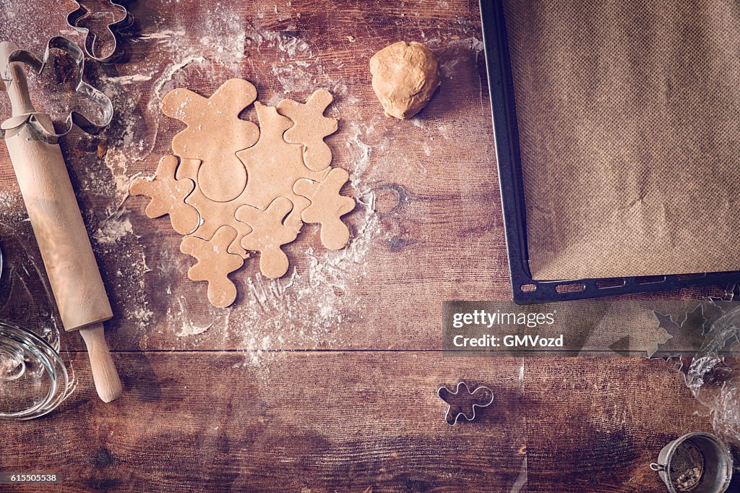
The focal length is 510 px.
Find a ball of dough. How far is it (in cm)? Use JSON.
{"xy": [405, 78], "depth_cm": 50.9}
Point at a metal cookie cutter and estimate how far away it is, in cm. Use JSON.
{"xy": [464, 401], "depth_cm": 55.3}
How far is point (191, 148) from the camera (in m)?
0.55
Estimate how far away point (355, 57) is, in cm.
54.8
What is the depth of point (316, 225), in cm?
54.8
